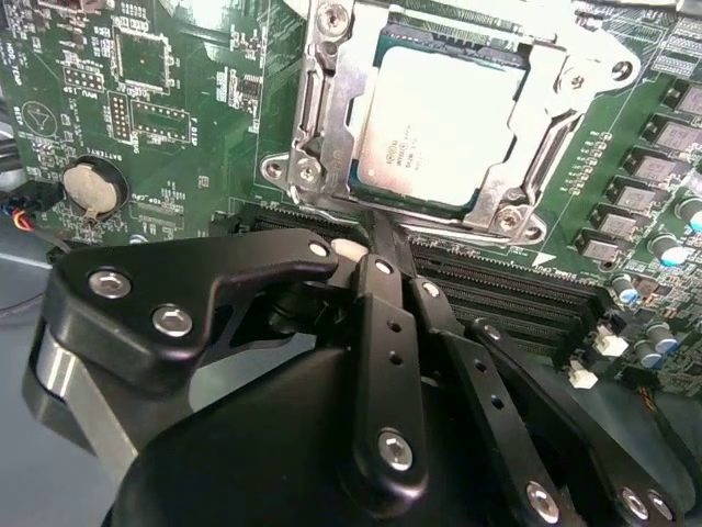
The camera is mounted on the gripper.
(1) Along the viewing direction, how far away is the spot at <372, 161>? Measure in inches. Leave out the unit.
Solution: 5.5
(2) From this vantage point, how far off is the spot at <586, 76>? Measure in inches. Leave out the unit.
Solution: 4.8
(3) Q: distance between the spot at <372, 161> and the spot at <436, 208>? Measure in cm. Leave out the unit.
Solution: 2.9
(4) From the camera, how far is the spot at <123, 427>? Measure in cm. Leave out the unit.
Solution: 6.2
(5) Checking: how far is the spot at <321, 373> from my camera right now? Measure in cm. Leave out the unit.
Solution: 8.1
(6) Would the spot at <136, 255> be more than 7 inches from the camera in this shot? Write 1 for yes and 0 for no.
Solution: 0
